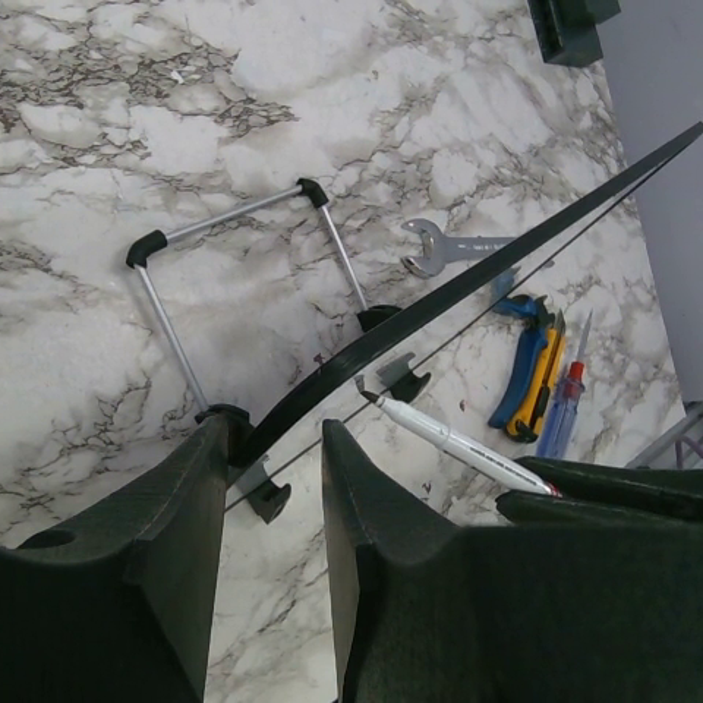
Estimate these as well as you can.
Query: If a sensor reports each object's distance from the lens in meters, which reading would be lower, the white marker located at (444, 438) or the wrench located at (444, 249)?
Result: the white marker
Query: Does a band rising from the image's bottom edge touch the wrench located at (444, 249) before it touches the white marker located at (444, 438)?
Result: no
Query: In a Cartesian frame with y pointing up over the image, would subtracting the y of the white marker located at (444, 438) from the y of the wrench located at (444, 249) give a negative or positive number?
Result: positive
